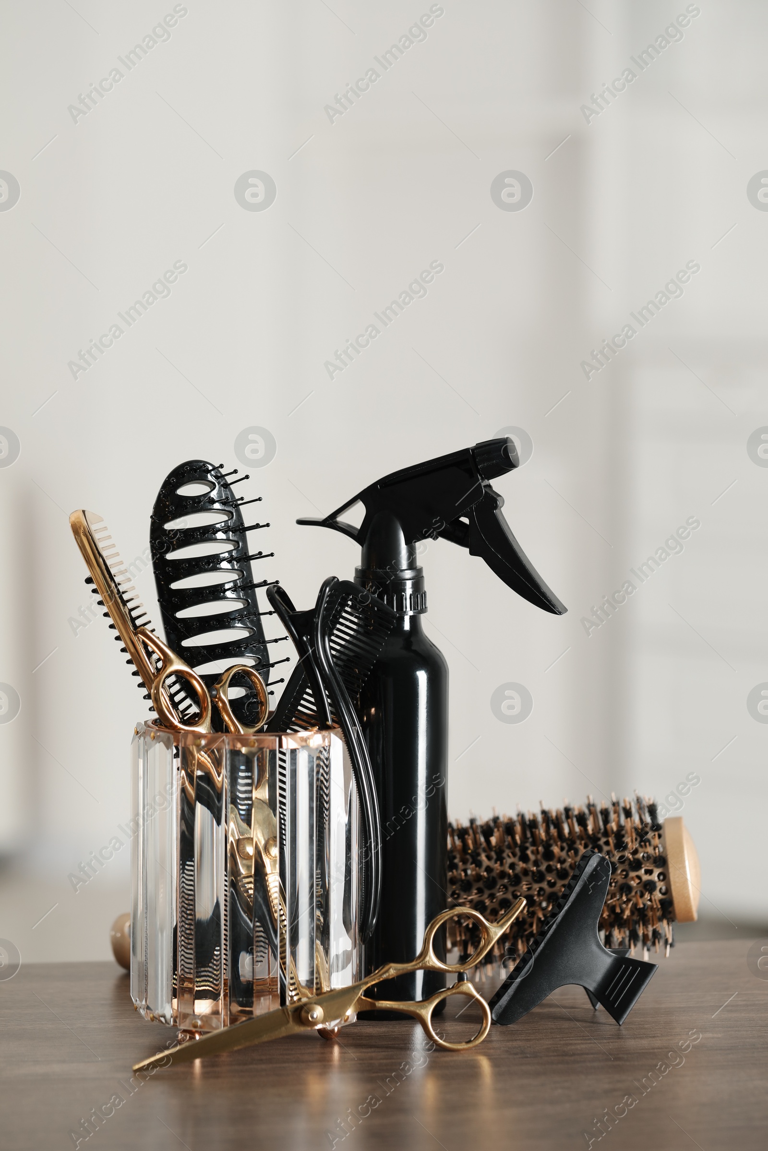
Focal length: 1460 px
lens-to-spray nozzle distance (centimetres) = 54.4
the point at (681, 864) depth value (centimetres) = 56.1
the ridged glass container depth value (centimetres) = 50.6
